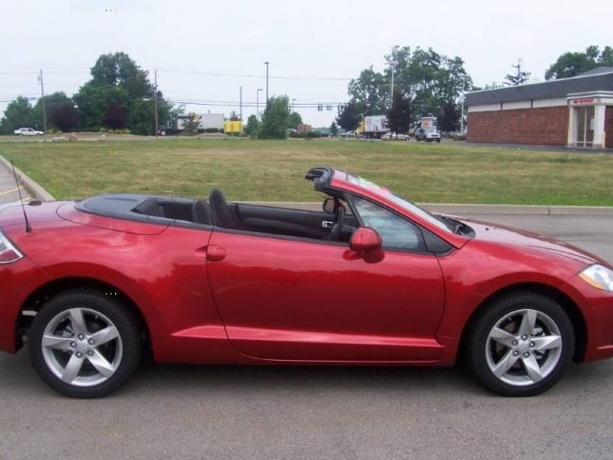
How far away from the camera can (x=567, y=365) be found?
4.51m

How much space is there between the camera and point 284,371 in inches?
193

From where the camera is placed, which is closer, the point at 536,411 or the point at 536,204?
the point at 536,411

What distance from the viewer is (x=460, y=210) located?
13689 mm

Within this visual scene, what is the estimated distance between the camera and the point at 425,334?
14.5 feet

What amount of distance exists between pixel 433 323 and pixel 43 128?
223 ft

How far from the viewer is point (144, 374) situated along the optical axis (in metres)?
4.79

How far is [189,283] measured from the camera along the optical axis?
4.28 m

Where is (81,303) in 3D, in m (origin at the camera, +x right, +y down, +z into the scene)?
(-1.35, 0.44, 4.21)

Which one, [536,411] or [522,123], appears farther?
[522,123]

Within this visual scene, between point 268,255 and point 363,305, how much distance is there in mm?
658

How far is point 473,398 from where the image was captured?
448cm

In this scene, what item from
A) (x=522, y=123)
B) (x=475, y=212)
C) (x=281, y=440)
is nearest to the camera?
(x=281, y=440)

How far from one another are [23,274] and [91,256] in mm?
435

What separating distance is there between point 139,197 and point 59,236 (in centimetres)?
103

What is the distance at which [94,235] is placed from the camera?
171 inches

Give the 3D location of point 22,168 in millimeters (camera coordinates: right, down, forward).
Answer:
(-9493, -2049, 23442)

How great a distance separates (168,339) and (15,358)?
1.49 meters

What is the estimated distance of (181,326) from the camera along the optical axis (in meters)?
4.32

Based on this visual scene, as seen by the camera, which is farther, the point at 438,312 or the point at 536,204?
the point at 536,204

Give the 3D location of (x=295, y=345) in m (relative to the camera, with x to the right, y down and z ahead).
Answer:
(-0.07, 0.71, 4.35)

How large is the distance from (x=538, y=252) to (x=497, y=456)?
1456 mm

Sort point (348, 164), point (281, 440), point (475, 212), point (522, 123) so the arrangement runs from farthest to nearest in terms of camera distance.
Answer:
point (522, 123) → point (348, 164) → point (475, 212) → point (281, 440)
